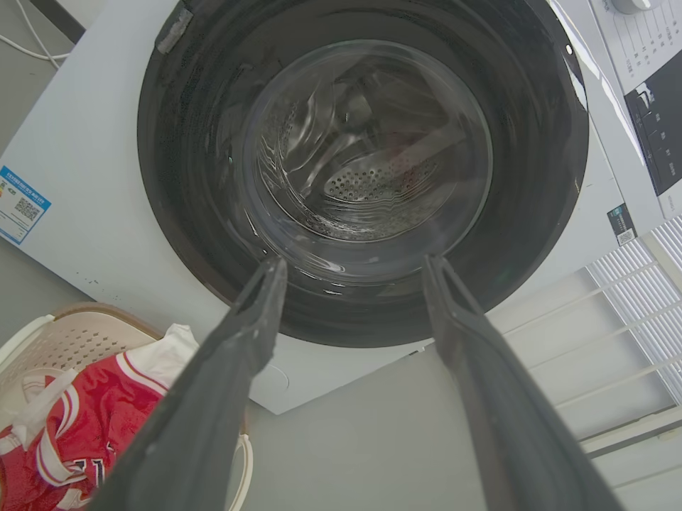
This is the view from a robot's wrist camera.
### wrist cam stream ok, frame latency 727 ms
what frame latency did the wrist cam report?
It reported 727 ms.

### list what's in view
A front-load washing machine, a laundry basket with red and white clothing, a white rack, a cable on the floor and two gripper fingers.

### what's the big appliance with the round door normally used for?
It's normally used for washing clothes.

### quick check: the spot at pixel (15, 126) or the spot at pixel (101, 431) closer to cam?
the spot at pixel (101, 431)

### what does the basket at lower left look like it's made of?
It looks like plastic.

